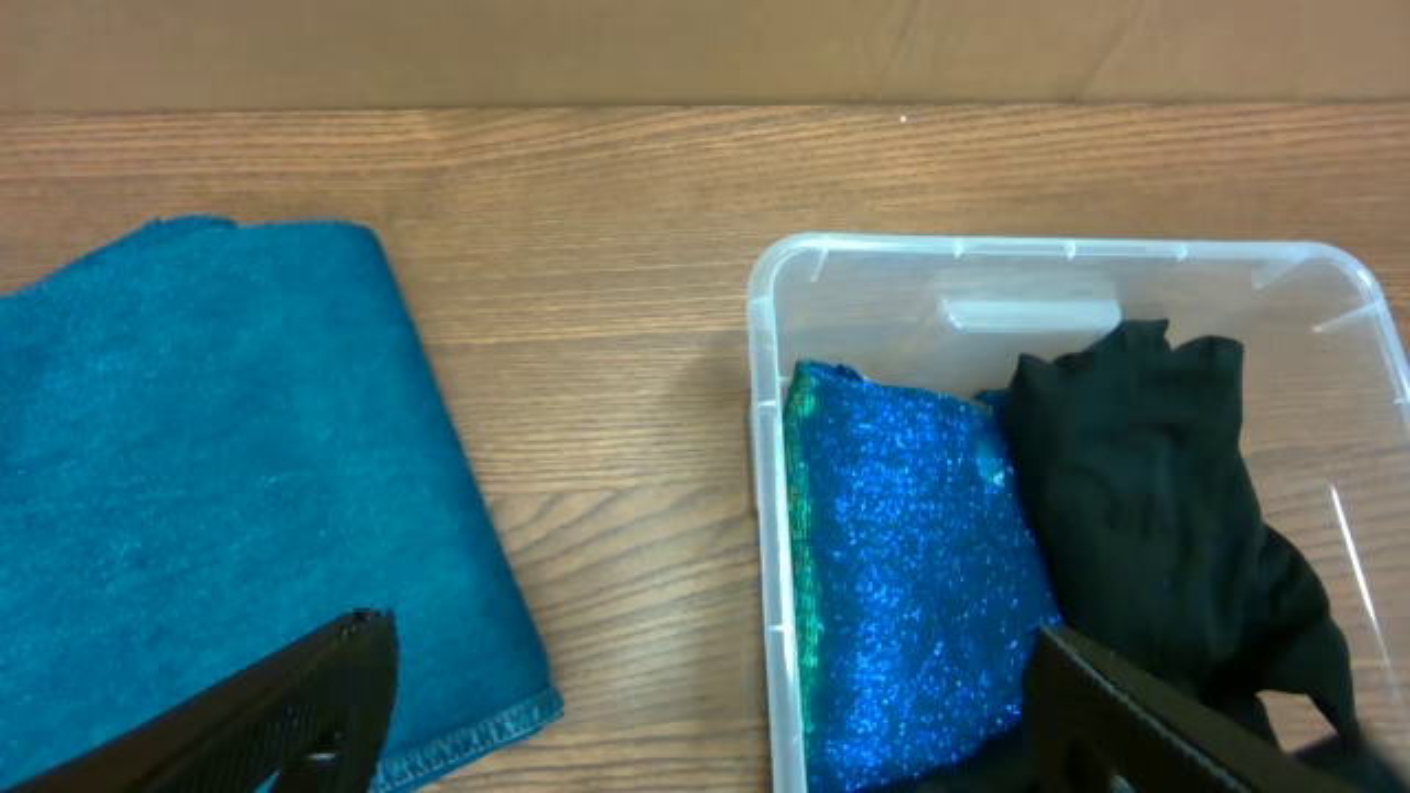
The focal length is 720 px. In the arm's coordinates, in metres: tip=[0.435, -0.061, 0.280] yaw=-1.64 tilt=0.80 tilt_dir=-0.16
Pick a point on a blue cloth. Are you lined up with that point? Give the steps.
Blue cloth: pixel (243, 496)
Going straight down, the gripper lands at: (651, 654)
Offset right in the image ≈ -0.186 m
Offset up in the image ≈ 0.064 m
Image right, in the arm's axes = (cos(yaw), sin(yaw)) = (cos(-1.64), sin(-1.64)) = (-0.069, -0.998)
Image up, in the arm's axes = (-sin(yaw), cos(yaw)) = (0.998, -0.069)
Move = offset right * image right + offset up * image up = -0.186 * (-0.069, -0.998) + 0.064 * (0.998, -0.069) = (0.077, 0.181) m
New position = tip + move = (0.435, -0.061) + (0.077, 0.181) = (0.512, 0.120) m
Distance to move = sqrt(0.077^2 + 0.181^2) = 0.197 m
Lined up (within 0.02 m)? 0.197 >= 0.02, so no
